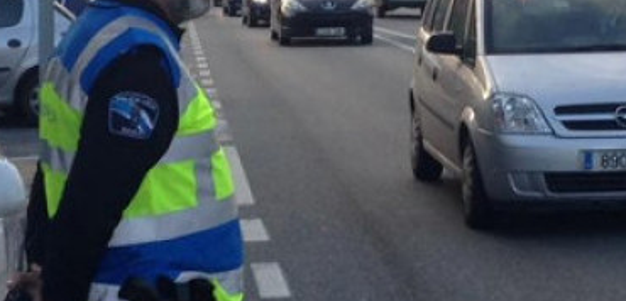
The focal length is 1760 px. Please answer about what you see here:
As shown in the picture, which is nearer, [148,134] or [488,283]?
[148,134]

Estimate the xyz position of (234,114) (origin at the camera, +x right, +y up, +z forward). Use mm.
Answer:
(-823, 381, 18464)

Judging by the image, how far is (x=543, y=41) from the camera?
11143 mm

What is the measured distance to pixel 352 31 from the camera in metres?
32.2

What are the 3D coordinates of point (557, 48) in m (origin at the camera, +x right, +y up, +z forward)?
(1.54, 0.65, 11.06)

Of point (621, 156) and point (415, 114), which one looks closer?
point (621, 156)

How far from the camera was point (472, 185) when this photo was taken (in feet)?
34.3

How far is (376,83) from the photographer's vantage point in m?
22.6

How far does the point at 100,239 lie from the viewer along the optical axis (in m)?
3.51

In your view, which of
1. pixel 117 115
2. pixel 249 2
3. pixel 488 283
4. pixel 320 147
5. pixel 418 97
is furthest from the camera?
pixel 249 2

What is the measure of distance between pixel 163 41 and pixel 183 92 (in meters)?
0.12

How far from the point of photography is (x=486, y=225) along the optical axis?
1051 cm

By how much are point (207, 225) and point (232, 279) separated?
0.45ft

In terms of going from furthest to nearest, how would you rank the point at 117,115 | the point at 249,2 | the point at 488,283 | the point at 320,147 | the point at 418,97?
the point at 249,2
the point at 320,147
the point at 418,97
the point at 488,283
the point at 117,115

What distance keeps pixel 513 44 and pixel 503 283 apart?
8.41 feet

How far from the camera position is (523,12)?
11362mm

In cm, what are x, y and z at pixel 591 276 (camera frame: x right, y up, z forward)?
(144, -65, 906)

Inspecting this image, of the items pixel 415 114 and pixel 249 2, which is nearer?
pixel 415 114

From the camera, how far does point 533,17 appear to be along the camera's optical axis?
11.3 meters

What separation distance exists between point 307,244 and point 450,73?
194cm

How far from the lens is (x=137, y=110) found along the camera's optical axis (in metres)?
3.50

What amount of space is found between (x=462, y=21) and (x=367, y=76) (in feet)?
39.6

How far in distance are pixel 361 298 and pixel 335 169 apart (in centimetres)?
509
